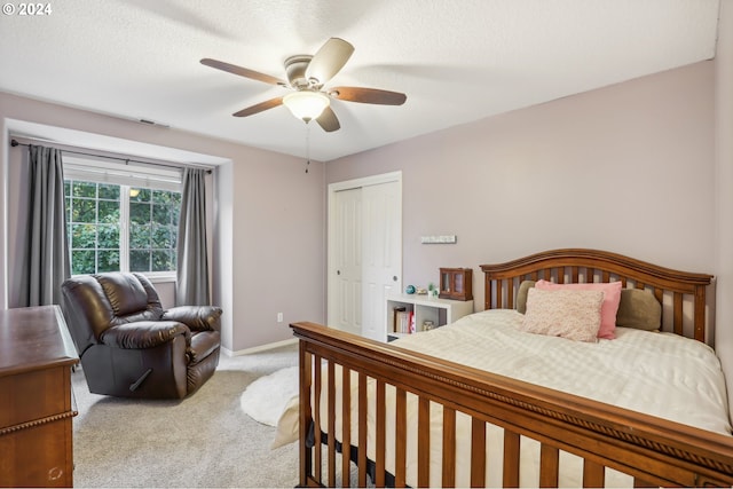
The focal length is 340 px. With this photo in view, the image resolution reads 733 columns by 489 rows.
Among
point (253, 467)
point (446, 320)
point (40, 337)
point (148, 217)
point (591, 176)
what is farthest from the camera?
point (148, 217)

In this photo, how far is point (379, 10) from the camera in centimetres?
165

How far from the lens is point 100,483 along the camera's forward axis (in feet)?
5.75

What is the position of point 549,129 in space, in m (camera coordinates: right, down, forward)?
(1.49, -0.93, 2.75)

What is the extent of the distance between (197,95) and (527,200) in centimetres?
281

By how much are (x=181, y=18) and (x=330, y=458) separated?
7.19 ft

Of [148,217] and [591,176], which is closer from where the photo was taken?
[591,176]

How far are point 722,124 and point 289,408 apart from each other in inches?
98.4

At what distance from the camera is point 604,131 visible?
2.49 metres

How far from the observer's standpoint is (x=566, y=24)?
1744mm

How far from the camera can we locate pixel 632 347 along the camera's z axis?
183 cm

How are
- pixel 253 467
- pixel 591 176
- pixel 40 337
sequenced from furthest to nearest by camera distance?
pixel 591 176 → pixel 253 467 → pixel 40 337

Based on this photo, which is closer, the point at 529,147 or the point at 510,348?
the point at 510,348

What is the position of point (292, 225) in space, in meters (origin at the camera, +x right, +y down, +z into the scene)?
(-0.97, -0.25, 4.41)

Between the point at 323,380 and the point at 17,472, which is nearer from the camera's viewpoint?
the point at 17,472

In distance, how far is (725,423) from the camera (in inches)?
42.8

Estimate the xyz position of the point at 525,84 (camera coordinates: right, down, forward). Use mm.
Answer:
(1139, -1151, 2424)

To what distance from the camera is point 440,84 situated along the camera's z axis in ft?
8.00

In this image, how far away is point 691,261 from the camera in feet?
7.07

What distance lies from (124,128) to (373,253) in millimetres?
2825

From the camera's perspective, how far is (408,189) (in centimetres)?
378

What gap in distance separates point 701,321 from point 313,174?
407cm

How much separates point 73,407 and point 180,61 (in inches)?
77.9
